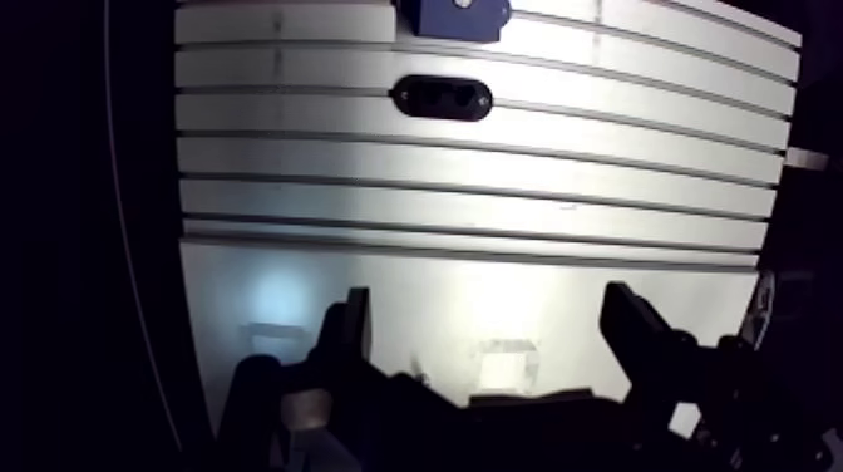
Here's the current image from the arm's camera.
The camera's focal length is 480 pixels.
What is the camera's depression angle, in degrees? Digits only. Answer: 71
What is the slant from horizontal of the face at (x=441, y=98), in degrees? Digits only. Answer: 6
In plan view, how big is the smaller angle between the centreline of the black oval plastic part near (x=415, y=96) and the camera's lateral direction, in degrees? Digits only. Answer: 4
